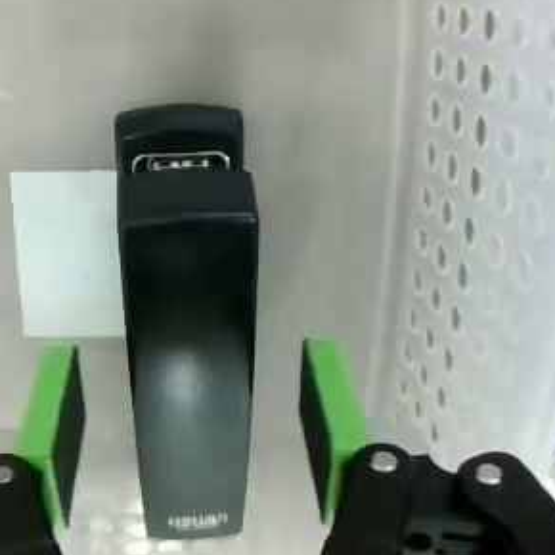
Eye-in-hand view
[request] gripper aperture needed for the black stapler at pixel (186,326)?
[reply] approximately 2.7 centimeters
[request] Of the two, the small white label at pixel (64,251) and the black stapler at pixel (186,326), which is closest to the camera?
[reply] the black stapler
